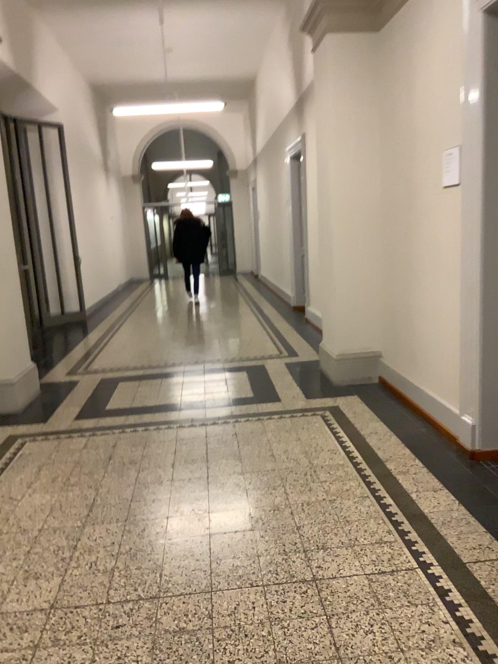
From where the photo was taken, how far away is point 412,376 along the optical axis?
4031 mm

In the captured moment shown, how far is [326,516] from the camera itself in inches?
103

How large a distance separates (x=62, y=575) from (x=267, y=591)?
0.86m

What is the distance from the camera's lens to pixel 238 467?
10.6 feet

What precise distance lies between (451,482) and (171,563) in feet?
4.86

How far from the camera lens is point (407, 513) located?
2.56m

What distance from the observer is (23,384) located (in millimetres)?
4699

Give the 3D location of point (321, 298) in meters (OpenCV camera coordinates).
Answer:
(0.64, -0.23, 4.77)

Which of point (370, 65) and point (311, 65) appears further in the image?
point (311, 65)

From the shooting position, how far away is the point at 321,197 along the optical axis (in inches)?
186

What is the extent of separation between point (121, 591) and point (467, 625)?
4.13ft

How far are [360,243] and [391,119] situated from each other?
96cm

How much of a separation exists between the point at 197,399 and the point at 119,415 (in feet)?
2.01

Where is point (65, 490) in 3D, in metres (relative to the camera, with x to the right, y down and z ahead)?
(-1.01, 0.91, 3.05)

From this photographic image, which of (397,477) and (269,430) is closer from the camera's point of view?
(397,477)

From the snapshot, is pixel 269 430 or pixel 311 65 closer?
pixel 269 430

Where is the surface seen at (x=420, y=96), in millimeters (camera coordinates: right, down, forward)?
(1096, -1454, 3512)

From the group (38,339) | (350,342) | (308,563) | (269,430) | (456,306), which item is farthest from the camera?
(38,339)

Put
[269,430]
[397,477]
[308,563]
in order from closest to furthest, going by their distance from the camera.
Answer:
1. [308,563]
2. [397,477]
3. [269,430]

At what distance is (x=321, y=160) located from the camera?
4.72 meters

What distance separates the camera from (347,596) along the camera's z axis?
2.04 meters

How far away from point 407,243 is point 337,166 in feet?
3.19

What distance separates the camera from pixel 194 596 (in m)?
2.09
